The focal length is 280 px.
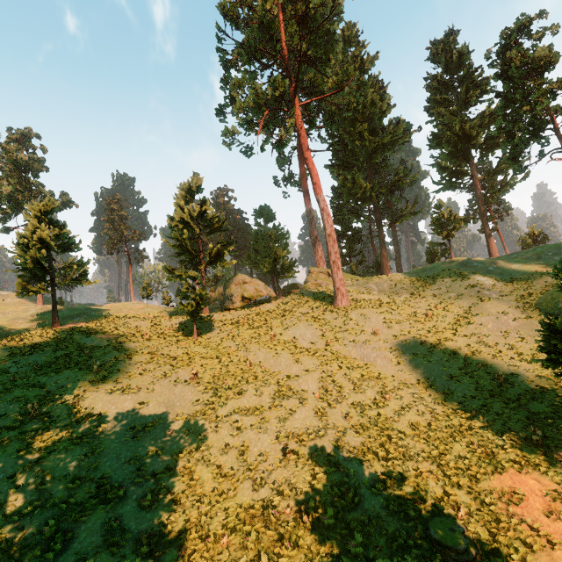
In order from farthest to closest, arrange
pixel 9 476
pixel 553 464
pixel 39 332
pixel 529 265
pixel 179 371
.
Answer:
pixel 529 265
pixel 39 332
pixel 179 371
pixel 553 464
pixel 9 476

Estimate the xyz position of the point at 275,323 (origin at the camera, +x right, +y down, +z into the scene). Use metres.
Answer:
(-0.55, 4.11, 27.12)

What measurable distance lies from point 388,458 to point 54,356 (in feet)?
77.3

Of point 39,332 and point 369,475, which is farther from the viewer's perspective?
point 39,332

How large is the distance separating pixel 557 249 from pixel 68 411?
48.5m

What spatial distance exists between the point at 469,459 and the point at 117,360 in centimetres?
2180

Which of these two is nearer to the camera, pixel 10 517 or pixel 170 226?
pixel 10 517

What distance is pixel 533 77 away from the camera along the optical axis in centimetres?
2331

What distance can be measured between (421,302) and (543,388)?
1284 cm

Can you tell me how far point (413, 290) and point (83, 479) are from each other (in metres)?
31.8

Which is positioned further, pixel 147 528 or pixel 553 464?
pixel 553 464

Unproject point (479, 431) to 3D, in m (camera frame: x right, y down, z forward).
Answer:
(10.50, 7.99, 14.91)

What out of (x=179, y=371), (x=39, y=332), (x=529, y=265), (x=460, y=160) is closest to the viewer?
(x=179, y=371)

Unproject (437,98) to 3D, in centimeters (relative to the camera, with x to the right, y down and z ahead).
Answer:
(2594, -3015, 4650)

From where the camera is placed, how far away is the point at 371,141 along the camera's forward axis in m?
46.4

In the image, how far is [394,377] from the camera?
19.5 meters

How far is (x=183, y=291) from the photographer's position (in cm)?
2583

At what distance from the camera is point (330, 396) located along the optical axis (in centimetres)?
1752

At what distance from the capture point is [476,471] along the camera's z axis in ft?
41.3

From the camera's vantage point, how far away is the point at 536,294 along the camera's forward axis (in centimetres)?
2569

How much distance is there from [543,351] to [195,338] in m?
23.7

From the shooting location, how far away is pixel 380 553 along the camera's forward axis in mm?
9742

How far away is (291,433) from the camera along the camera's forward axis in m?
14.7
